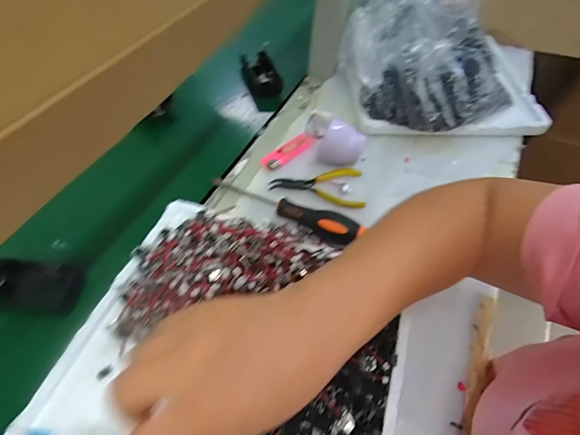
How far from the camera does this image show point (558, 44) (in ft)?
3.293

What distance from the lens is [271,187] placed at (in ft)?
1.429

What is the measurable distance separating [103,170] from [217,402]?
512mm

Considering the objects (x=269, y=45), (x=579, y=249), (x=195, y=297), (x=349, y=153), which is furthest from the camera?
(x=269, y=45)

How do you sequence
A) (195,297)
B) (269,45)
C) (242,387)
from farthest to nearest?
(269,45) > (195,297) > (242,387)

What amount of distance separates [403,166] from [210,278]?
30.5 centimetres

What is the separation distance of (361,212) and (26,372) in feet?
1.596

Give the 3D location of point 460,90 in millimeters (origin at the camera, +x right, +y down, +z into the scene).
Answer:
(225, -168, 470)

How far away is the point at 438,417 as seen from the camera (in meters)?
0.302

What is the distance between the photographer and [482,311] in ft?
1.178

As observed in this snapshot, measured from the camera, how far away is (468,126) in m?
0.506

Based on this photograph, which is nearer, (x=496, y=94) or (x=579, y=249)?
(x=579, y=249)

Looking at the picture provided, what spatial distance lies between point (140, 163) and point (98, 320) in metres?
0.351

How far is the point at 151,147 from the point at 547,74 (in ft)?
2.687

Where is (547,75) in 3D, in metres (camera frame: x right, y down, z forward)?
(0.552, -0.304, 0.761)

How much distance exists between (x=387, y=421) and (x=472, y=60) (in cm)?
48.6

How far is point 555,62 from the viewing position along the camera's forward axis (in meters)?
0.714

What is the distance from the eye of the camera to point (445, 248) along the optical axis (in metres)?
0.275

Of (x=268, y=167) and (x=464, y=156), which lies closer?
(x=268, y=167)

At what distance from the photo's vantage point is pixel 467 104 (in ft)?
1.566

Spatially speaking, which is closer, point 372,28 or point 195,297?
point 195,297

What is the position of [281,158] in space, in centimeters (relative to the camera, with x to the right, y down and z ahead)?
(-1.1, -7.7, 46.2)

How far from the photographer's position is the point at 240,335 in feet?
0.615
